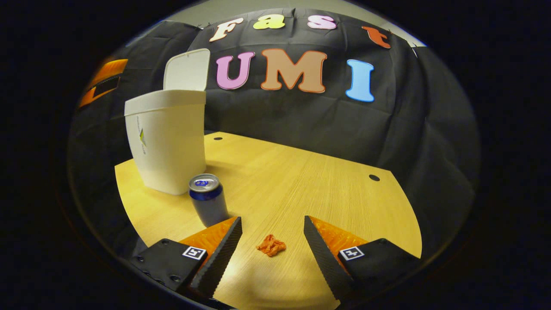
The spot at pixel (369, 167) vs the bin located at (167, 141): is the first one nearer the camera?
nope
